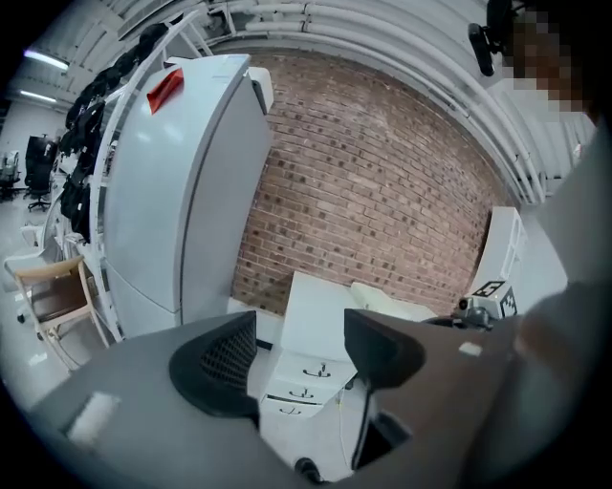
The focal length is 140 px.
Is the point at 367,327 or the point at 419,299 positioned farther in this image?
the point at 419,299

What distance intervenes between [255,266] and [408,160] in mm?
1346

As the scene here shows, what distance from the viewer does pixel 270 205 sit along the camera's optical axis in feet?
2.938

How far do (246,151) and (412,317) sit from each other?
1341 mm

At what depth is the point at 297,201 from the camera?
0.890 m

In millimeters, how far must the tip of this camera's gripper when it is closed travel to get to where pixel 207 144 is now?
459

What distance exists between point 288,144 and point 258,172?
0.293m

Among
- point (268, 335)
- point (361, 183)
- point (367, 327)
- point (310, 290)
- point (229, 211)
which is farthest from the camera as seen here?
point (268, 335)

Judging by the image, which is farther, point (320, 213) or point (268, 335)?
point (268, 335)

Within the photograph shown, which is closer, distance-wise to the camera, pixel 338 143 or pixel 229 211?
pixel 229 211

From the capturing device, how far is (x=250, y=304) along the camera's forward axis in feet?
3.311

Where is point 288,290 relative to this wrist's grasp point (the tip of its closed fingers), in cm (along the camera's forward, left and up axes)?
(87.9, 11.4, -29.9)

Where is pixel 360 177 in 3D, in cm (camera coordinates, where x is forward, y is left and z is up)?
(86.2, -37.8, 42.2)

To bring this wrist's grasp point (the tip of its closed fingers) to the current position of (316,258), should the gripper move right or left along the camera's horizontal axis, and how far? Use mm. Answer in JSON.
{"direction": "right", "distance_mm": 77}

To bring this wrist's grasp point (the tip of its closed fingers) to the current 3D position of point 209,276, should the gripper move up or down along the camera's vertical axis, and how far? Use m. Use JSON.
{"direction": "down", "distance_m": 0.109}

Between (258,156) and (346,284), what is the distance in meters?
0.973

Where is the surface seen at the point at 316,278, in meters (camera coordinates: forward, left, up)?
(0.957, -0.087, -0.252)

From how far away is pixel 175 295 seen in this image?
367mm

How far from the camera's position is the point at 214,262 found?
1.964 ft

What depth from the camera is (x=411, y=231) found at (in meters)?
0.916

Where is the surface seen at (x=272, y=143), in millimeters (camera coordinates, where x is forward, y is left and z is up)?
(828, 204, 641)

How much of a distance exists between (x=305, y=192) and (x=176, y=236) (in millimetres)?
730

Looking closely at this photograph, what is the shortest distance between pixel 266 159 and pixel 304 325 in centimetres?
94.4

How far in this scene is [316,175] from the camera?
0.863 metres

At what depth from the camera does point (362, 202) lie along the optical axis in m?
0.890

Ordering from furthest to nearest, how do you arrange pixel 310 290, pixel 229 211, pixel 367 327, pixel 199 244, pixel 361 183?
pixel 361 183 → pixel 310 290 → pixel 229 211 → pixel 199 244 → pixel 367 327

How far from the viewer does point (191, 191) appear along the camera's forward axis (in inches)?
12.87
